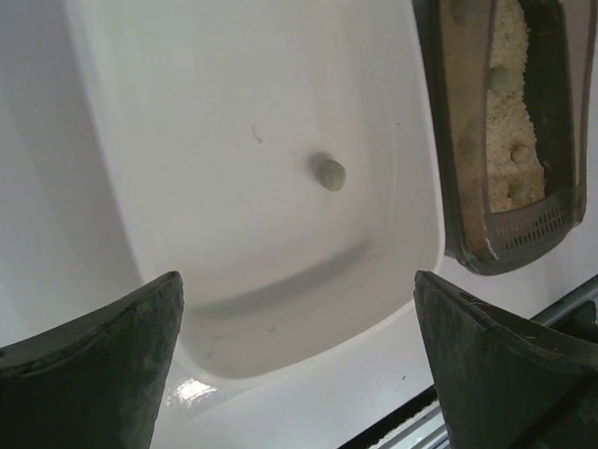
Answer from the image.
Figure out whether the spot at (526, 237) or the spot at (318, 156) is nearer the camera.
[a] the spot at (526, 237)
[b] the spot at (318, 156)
b

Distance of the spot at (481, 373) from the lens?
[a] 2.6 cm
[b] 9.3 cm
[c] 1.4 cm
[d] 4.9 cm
b

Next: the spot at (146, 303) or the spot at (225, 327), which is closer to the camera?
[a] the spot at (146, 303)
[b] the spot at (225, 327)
a

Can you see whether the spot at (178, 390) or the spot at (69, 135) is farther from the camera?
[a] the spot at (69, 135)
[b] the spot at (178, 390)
b

